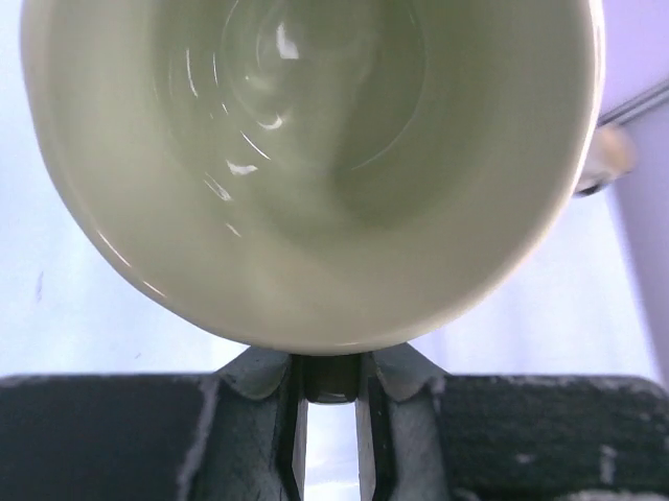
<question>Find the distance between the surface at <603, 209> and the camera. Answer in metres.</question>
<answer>0.740 m</answer>
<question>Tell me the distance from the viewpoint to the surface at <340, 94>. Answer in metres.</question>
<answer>0.131 m</answer>
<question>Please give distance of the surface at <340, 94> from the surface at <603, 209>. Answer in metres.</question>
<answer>0.779 m</answer>
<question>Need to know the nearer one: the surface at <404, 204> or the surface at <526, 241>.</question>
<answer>The surface at <526, 241></answer>
